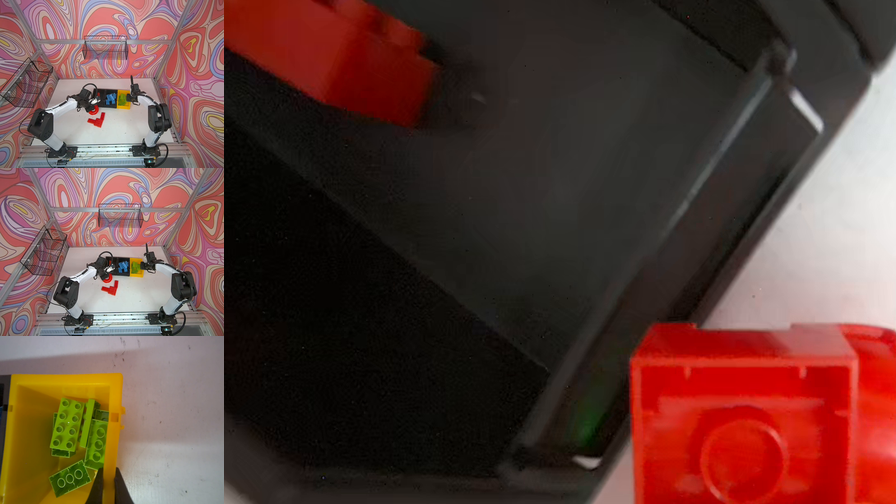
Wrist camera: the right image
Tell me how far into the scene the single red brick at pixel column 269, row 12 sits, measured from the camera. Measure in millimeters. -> 157 millimeters
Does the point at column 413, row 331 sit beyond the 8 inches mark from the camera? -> No
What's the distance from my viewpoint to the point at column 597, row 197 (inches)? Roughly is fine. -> 6 inches
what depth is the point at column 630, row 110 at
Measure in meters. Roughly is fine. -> 0.16 meters
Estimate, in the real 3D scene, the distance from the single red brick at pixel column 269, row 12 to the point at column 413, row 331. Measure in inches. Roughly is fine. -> 3 inches
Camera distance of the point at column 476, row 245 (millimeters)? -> 178 millimeters
